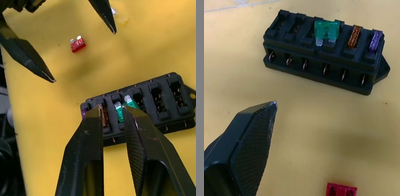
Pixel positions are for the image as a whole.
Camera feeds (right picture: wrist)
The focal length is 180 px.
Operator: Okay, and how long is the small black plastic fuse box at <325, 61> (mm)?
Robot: 102 millimeters
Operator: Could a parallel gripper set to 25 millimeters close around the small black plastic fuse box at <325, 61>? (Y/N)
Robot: N
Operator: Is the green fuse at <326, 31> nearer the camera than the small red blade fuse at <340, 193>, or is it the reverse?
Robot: the small red blade fuse
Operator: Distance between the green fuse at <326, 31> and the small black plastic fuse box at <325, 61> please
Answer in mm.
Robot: 21 millimeters
